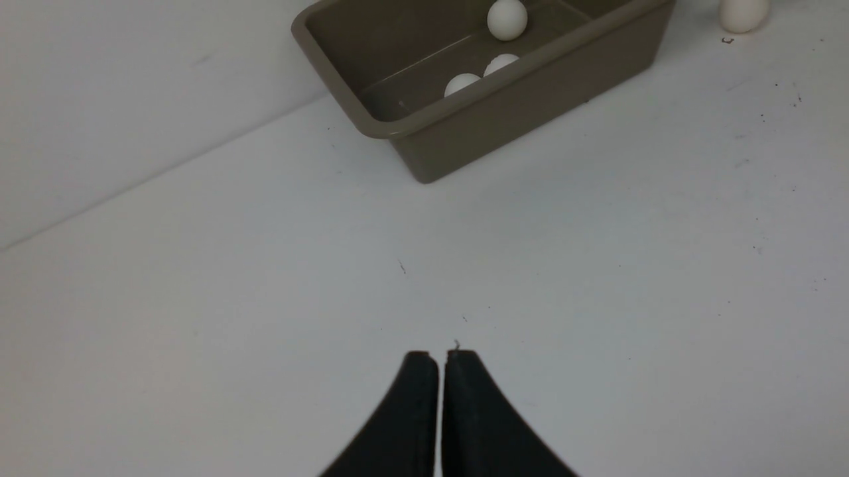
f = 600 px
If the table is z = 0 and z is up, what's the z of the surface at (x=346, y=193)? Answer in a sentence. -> It's 0.000 meters up.
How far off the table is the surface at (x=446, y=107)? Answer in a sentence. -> Its height is 0.088 meters.
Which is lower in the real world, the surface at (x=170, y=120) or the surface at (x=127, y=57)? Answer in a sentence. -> The surface at (x=170, y=120) is lower.
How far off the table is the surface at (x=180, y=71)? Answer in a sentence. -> Its height is 0.086 meters.
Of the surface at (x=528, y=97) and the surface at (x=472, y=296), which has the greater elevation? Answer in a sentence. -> The surface at (x=528, y=97) is higher.
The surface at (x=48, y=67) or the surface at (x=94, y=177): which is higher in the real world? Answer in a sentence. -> It's the surface at (x=48, y=67).
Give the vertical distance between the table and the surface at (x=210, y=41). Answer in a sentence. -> It's 0.100 meters up.
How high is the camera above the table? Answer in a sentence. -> The camera is at 0.352 meters.
